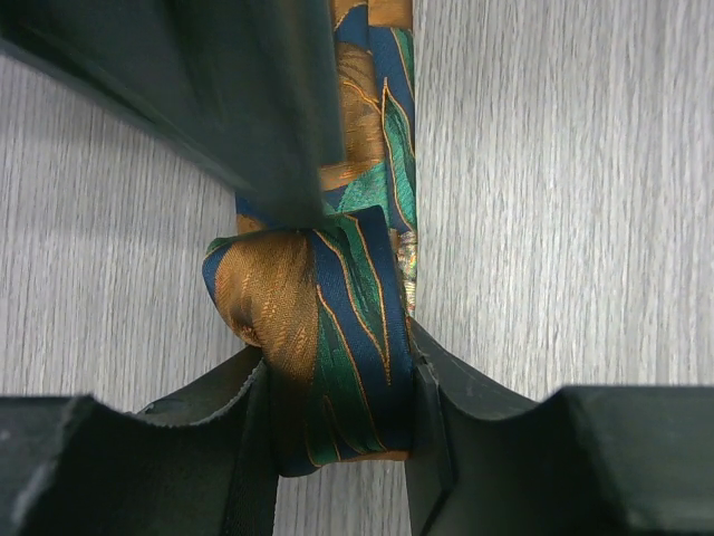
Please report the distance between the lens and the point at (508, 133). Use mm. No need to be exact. ~156 mm
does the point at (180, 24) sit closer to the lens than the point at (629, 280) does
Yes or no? yes
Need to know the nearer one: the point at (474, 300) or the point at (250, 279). the point at (250, 279)
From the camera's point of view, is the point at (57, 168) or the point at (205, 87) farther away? the point at (57, 168)
